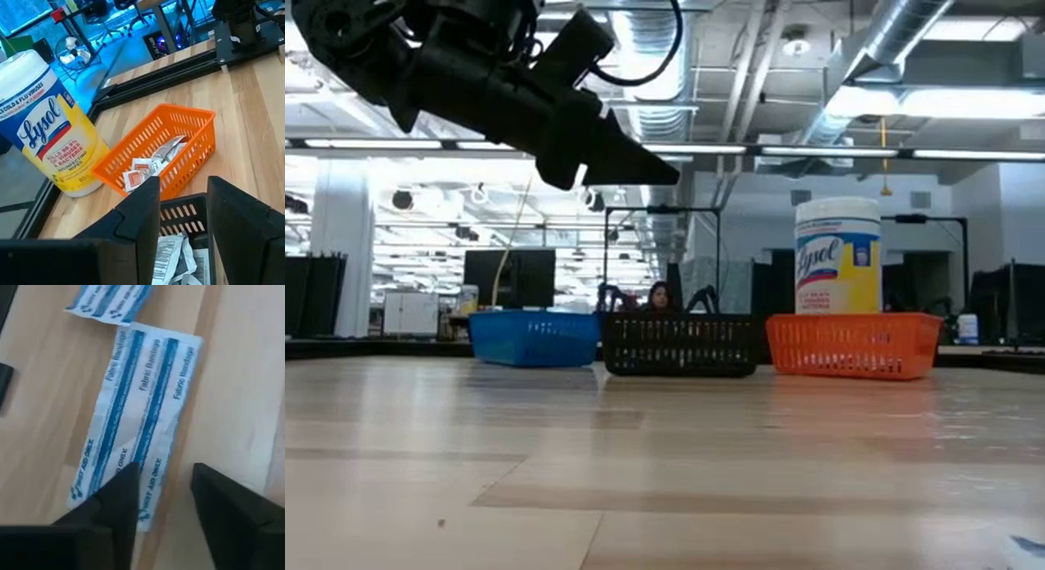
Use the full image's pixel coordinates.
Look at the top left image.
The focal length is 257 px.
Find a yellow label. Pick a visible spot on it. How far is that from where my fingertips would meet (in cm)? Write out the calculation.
Where the fingertips would meet: at (185, 189), depth ~ 11.0 cm
Yellow label: at (42, 119), depth ~ 33.8 cm
Forward = object depth - fingertip depth = 33.8 - 11.0 = 22.8 cm
Right of the fingertips ~ -16.8 cm
Down from the fingertips ~ -5.3 cm
Distance = sqrt(forward**2 + right**2 + down**2) = sqrt(22.8**2 + (-16.8)**2 + (-5.3)**2) = 28.8 cm
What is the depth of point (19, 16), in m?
4.314
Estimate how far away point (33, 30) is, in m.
4.389
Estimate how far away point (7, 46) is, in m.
4.411
